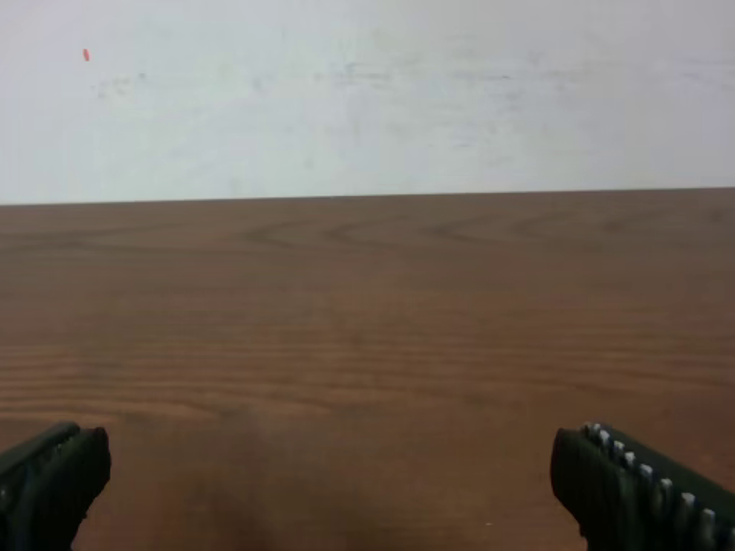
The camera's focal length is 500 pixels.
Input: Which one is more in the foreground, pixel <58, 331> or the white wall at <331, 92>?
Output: pixel <58, 331>
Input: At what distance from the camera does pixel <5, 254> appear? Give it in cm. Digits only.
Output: 47.0
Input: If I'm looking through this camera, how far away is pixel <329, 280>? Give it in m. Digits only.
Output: 0.453
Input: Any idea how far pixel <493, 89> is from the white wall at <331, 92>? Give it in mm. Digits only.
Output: 186
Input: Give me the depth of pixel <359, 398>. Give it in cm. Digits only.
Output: 33.2
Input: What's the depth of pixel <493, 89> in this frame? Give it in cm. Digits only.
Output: 57.8
